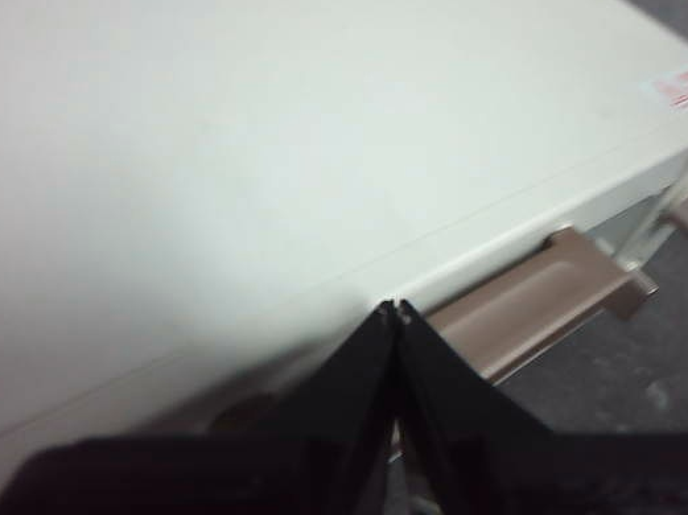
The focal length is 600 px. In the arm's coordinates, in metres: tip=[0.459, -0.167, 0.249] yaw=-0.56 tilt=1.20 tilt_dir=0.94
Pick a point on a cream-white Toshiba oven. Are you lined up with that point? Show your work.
Cream-white Toshiba oven: pixel (293, 134)
Spot straight below the gripper: (377, 414)
Gap right in the image ≈ -0.032 m
Gap up in the image ≈ 0.099 m
Image right, in the arm's axes = (cos(yaw), sin(yaw)) = (cos(-0.56), sin(-0.56)) = (0.847, -0.531)
Image up, in the arm's axes = (-sin(yaw), cos(yaw)) = (0.531, 0.847)
Move = gap right * image right + gap up * image up = -0.032 * (0.847, -0.531) + 0.099 * (0.531, 0.847) = (0.025, 0.101) m
Target = tip + move = (0.459, -0.167) + (0.025, 0.101) = (0.484, -0.066) m
Length of the move = sqrt(0.025^2 + 0.101^2) = 0.104 m
Lined up (within 0.02 m)? 0.104 >= 0.02, so no
